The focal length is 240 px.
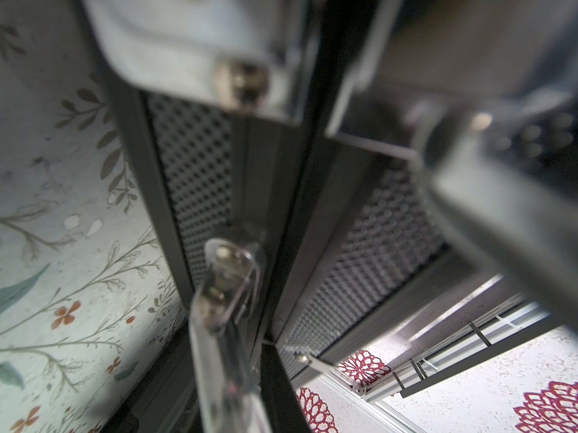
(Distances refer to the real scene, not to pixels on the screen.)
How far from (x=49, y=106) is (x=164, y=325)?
17.3 centimetres

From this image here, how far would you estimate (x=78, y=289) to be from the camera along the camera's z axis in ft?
0.322

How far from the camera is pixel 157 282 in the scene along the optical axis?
6.07 inches

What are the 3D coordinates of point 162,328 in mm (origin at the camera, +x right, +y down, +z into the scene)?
(-105, 87, 190)

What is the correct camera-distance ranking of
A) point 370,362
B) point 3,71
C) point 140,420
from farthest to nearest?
point 370,362 > point 140,420 > point 3,71

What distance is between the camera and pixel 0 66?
50mm

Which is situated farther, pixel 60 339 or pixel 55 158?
pixel 60 339

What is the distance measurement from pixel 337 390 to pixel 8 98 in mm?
924

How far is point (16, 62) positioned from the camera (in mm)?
52

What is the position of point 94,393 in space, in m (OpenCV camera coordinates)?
(-0.125, 0.107, 0.141)

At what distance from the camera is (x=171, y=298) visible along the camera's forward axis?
181mm

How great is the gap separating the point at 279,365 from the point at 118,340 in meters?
0.125

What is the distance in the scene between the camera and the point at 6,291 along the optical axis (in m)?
0.071

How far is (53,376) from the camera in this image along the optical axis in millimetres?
104

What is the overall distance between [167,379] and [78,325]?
0.133m

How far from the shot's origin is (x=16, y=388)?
0.088 meters

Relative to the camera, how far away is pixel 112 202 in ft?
0.315

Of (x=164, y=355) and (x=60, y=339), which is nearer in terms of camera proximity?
(x=60, y=339)

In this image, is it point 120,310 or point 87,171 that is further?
point 120,310

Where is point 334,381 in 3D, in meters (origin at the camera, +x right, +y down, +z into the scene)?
(0.133, 0.478, 0.790)

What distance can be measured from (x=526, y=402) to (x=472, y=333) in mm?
324

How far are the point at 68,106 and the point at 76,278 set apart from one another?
68 mm

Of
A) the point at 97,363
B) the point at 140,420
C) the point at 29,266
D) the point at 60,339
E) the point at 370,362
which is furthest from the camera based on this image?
the point at 370,362
